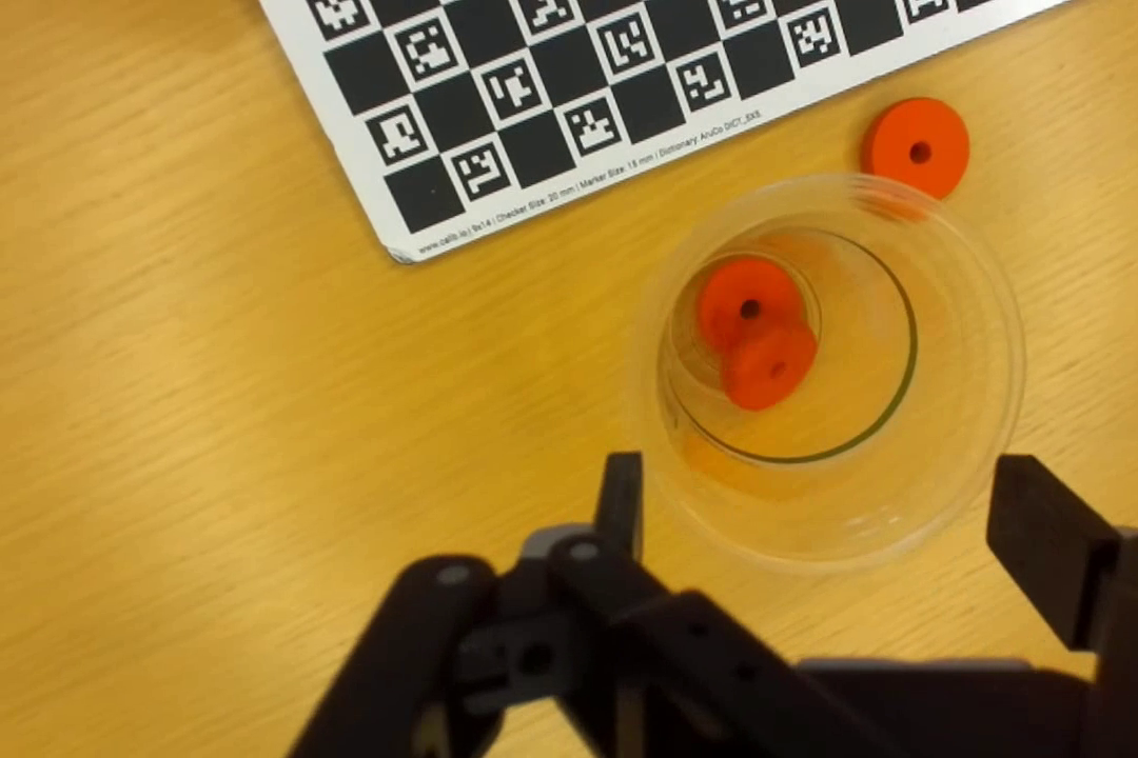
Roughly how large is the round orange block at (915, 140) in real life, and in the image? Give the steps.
Actual span ~ 3.7 cm
Endpoints: (873, 125), (969, 161)
Apparent span = sqrt((969 - 873)**2 + (161 - 125)**2) = 103 px
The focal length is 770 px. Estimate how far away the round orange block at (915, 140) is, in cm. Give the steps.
Distance = focal length * actual span / apparent span = 770 * 3.7 / 103 = 27.7 cm
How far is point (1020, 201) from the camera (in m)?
0.287
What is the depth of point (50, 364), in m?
0.262
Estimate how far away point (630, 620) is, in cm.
9.4
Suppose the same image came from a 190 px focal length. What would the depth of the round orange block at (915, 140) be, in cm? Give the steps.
Distance = focal length * actual span / apparent span = 190 * 3.7 / 103 = 6.8 cm
